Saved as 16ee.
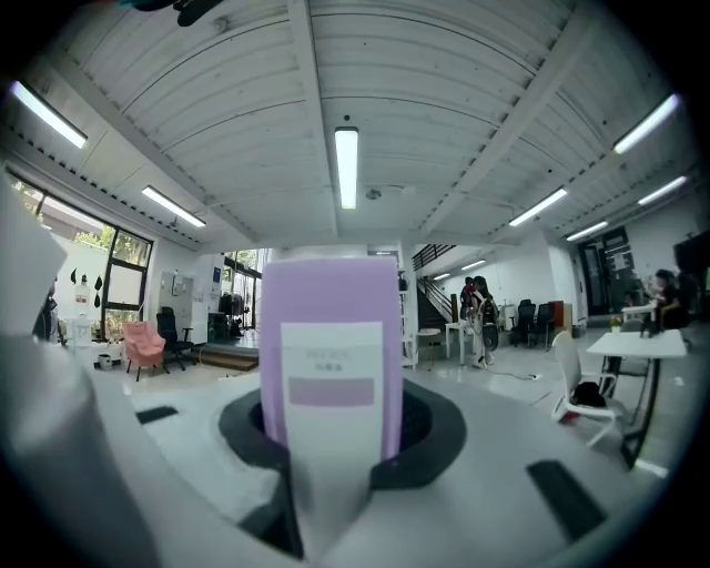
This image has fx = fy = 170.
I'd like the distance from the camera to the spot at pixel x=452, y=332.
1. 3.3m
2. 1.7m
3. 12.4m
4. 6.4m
1. 3.3m
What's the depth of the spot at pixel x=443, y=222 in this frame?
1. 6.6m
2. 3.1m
2. 3.1m
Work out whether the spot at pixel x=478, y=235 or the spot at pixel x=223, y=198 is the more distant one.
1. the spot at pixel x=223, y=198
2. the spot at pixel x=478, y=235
2. the spot at pixel x=478, y=235
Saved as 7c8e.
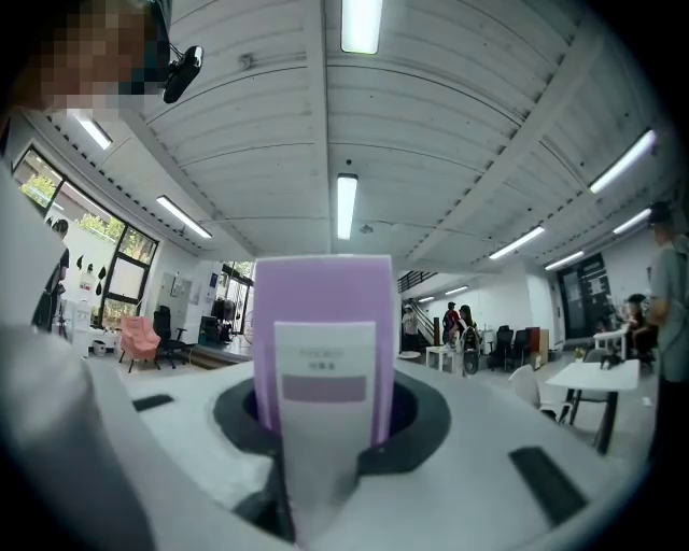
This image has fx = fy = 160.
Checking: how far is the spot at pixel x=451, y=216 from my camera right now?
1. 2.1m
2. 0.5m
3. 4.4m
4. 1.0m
1. 2.1m
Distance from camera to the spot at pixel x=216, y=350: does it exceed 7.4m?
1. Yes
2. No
2. No
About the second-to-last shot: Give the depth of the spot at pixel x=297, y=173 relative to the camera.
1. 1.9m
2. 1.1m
1. 1.9m
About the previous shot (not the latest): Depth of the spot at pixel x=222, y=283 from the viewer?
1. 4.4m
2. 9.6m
1. 4.4m
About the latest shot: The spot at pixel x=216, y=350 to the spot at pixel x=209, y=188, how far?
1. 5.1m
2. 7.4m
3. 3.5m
3. 3.5m
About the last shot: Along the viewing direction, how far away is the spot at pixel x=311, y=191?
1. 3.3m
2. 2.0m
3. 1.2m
2. 2.0m
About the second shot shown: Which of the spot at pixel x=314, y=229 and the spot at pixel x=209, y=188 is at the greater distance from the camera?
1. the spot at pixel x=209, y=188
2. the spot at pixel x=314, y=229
2. the spot at pixel x=314, y=229
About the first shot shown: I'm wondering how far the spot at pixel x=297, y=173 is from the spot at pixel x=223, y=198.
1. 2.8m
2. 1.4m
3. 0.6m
2. 1.4m
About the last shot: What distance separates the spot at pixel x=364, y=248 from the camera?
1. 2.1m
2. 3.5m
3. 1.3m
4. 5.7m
2. 3.5m
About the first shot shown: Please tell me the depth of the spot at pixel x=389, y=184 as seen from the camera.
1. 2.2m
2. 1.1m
1. 2.2m
